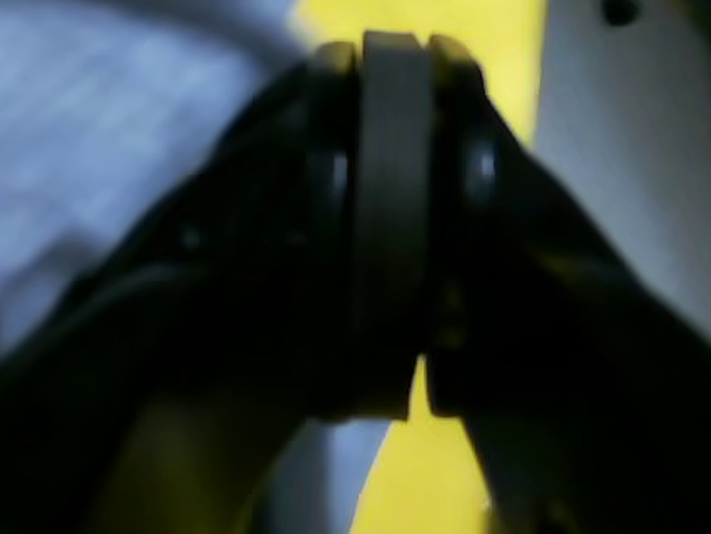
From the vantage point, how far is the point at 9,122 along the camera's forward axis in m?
0.14

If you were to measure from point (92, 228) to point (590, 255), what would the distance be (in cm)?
9.0

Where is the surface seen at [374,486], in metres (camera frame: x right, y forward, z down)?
(0.004, 0.179, 0.041)

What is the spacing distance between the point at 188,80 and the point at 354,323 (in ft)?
0.24

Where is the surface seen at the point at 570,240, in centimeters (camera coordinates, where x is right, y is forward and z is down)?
(2.0, 8.5, -0.3)

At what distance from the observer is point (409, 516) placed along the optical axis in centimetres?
18.3

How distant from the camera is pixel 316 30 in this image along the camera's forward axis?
0.19 metres

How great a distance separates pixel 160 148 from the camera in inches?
6.09

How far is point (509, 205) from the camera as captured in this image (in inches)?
3.52

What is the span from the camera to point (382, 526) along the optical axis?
17.8cm

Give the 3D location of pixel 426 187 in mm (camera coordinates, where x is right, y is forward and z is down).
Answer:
(8, 99, -9)

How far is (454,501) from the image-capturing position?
19.1cm

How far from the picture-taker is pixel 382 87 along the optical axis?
101 millimetres

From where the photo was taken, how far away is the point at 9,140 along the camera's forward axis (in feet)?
0.46
